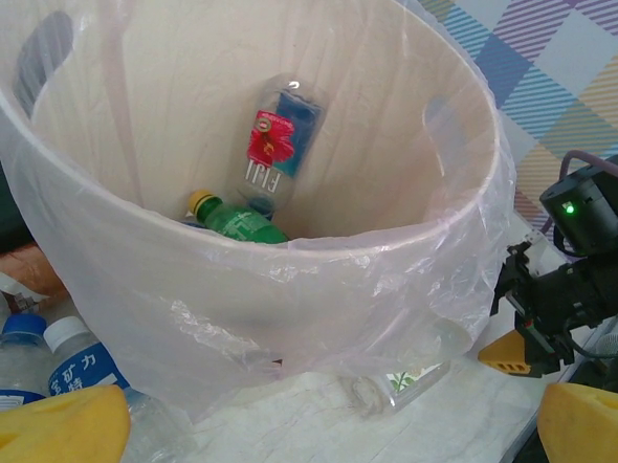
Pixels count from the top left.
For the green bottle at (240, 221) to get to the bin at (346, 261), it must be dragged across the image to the right.
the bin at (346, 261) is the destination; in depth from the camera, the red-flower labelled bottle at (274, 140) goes closer
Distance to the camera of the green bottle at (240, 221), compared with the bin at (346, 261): farther.
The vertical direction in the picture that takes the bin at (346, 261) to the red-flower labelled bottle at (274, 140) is up.
